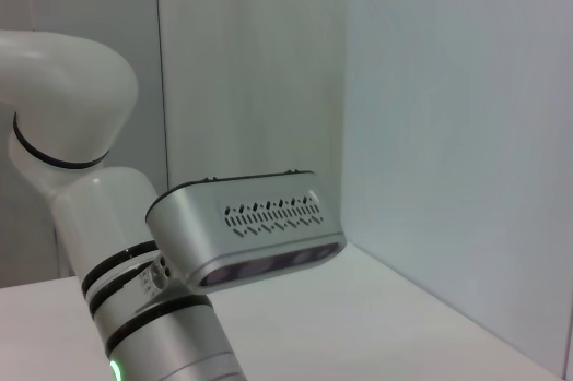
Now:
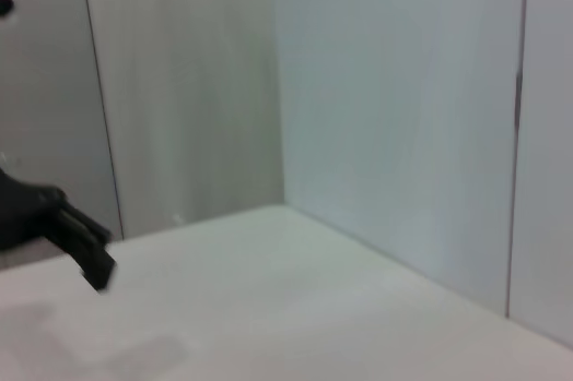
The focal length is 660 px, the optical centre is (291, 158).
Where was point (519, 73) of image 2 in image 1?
out of view
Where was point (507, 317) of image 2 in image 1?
[564, 379]
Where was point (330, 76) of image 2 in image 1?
[397, 113]
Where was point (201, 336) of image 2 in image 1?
[250, 364]
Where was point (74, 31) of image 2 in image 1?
[144, 43]
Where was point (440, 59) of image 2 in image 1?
[513, 108]
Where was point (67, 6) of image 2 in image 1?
[139, 19]
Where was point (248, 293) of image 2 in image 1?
[298, 324]
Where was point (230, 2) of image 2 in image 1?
[298, 28]
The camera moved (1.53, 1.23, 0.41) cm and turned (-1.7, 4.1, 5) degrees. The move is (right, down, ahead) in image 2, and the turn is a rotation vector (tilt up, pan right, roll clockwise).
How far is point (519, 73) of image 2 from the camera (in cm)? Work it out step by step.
Match in image 1: out of view, so can't triangulate
Depth by eye ≈ 54.3 cm
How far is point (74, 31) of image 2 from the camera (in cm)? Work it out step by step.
Match in image 1: (144, 43)
Lens distortion: small
With the camera's turn undone = (144, 43) rotated by (1.7, -4.1, -5) degrees = (82, 36)
Parallax in x = 82 - 74 = 8 px, too small to triangulate
Depth by eye ≈ 177.0 cm
